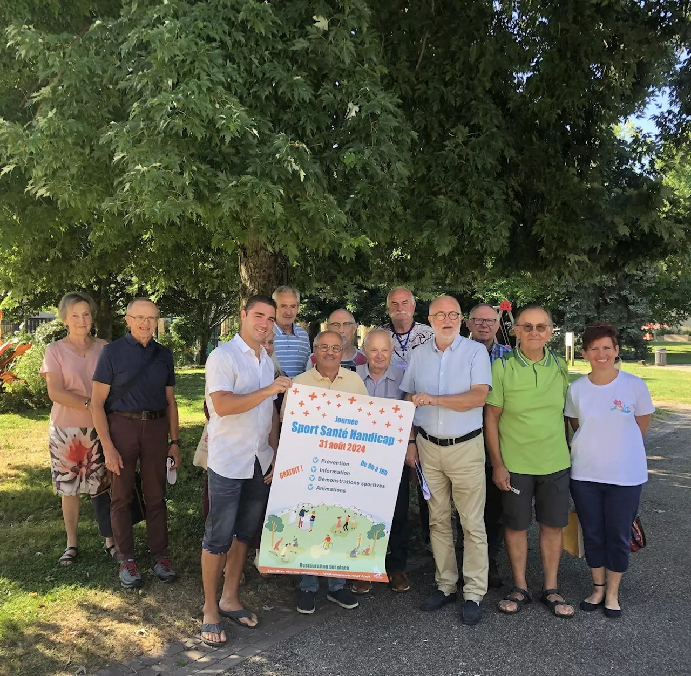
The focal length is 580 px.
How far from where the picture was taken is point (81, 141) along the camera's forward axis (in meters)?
3.85

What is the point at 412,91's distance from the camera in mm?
5719

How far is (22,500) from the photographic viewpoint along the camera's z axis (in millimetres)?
6195

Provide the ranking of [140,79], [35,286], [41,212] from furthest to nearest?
[35,286] → [41,212] → [140,79]

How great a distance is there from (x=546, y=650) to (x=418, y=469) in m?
1.33

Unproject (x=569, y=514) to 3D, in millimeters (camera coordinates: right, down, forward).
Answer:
(1632, 1291, 4246)

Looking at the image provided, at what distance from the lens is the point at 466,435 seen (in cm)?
392

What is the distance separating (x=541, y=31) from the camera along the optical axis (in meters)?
6.13

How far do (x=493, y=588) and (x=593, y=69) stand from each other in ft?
17.5

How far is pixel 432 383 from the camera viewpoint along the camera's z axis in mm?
3986

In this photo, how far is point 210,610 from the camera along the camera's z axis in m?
3.61

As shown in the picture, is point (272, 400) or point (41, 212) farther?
point (41, 212)

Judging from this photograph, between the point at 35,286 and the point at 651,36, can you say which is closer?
the point at 651,36

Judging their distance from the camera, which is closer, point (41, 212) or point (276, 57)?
point (276, 57)

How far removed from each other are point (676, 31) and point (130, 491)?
6.81m

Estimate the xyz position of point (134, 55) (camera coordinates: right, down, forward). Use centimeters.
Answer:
(-139, -186, 383)

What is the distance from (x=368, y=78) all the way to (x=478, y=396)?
2.51 metres

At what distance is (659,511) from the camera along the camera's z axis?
255 inches

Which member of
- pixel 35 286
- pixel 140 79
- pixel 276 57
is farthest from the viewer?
pixel 35 286

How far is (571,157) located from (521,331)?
11.3 feet

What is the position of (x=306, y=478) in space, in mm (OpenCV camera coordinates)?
(-251, 902, 3740)

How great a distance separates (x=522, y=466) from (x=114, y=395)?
9.44 feet

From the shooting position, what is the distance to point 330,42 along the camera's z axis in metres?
4.28
